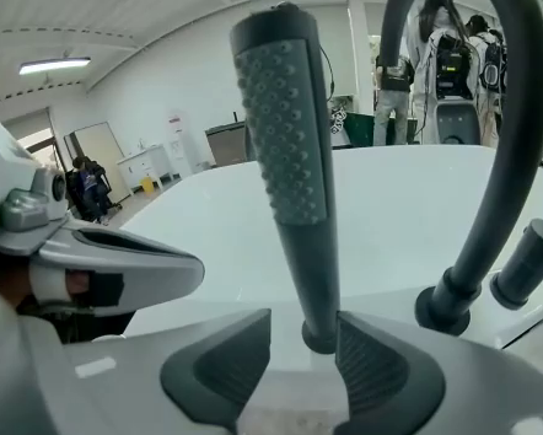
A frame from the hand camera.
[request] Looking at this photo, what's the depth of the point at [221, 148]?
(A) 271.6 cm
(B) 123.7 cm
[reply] A
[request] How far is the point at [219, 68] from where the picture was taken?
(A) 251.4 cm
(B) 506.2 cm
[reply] A
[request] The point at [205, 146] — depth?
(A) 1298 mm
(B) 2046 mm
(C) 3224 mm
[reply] C
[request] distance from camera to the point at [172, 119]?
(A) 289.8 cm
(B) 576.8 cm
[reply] A
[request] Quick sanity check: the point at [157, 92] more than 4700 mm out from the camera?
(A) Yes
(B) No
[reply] B
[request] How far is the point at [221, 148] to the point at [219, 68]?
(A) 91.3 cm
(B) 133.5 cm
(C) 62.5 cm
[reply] B
